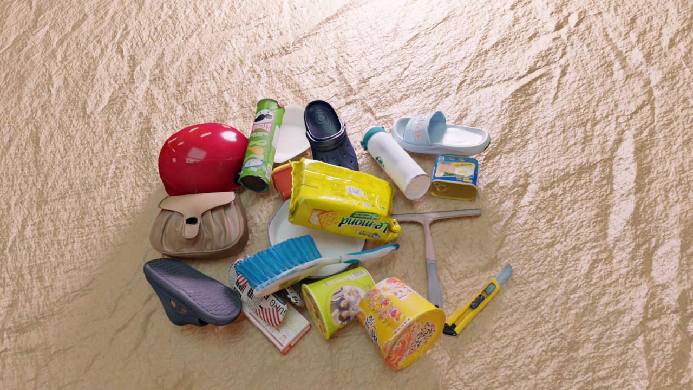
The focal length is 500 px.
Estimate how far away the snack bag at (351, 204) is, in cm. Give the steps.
Edge pixels: (289, 206), (401, 230)
Actual size across the view ~ 23.8 cm
Size in the image = sqrt((401 - 289)**2 + (230 - 206)**2) = 115 px
Distance from the camera = focal length * actual size / size in the image = 500 * 23.8 / 115 = 103.5 cm
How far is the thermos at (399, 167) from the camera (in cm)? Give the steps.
Edge pixels: (366, 128), (424, 194)
Actual size across the view ~ 20.1 cm
Size in the image = sqrt((424 - 366)**2 + (194 - 128)**2) = 88 px
Distance from the camera = focal length * actual size / size in the image = 500 * 20.1 / 88 = 114.2 cm
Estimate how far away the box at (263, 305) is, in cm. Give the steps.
Edge pixels: (229, 269), (284, 318)
Actual size across the view ~ 14.4 cm
Size in the image = sqrt((284 - 229)**2 + (318 - 269)**2) = 74 px
Distance from the camera = focal length * actual size / size in the image = 500 * 14.4 / 74 = 97.3 cm
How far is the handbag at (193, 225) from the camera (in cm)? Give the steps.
Edge pixels: (149, 234), (248, 226)
Actual size across the view ~ 21.4 cm
Size in the image = sqrt((248 - 149)**2 + (234 - 226)**2) = 99 px
Distance from the camera = focal length * actual size / size in the image = 500 * 21.4 / 99 = 108.1 cm
